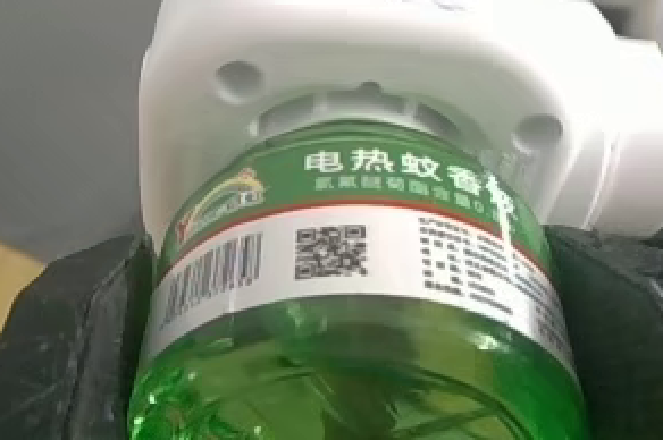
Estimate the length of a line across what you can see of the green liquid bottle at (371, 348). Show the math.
Actual size ≈ 3.7 cm
Edge pixels: (146, 348), (566, 348)
Apparent size = 566 - 146 = 420 px
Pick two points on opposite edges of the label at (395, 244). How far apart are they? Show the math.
Actual size ≈ 3.7 cm
Edge pixels: (167, 238), (546, 248)
Apparent size = √((546 - 167)² + (248 - 238)²) = 379 px
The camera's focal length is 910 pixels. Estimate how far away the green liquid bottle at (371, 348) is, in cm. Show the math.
Depth = focal length · actual size / apparent size = 910 · 3.7 / 420 = 8.0 cm
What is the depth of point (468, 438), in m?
0.08
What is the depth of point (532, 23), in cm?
10.0
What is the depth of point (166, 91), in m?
0.10
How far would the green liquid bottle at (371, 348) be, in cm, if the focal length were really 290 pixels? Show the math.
Depth = focal length · actual size / apparent size = 290 · 3.7 / 420 = 2.6 cm
